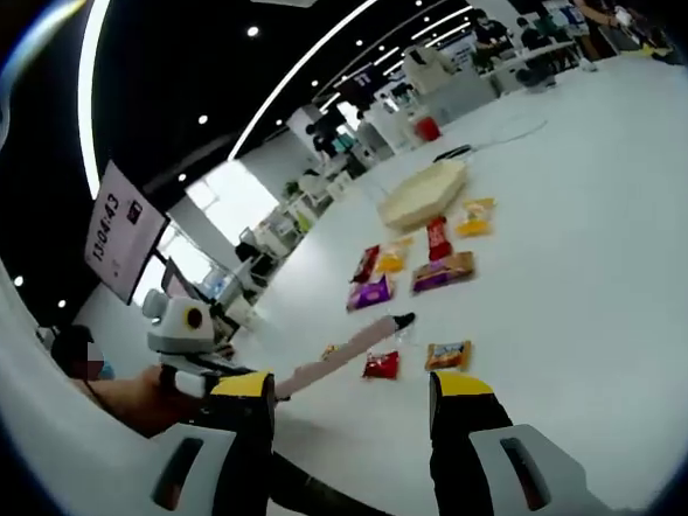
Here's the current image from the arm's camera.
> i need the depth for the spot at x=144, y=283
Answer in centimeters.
341.2 cm
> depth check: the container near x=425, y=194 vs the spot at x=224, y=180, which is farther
The spot at x=224, y=180
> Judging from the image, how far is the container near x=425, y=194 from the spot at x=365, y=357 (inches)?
14.3 in
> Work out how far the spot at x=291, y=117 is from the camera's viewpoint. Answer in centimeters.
557.3 cm
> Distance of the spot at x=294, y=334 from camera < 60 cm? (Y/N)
Y
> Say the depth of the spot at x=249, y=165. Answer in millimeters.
5381 mm
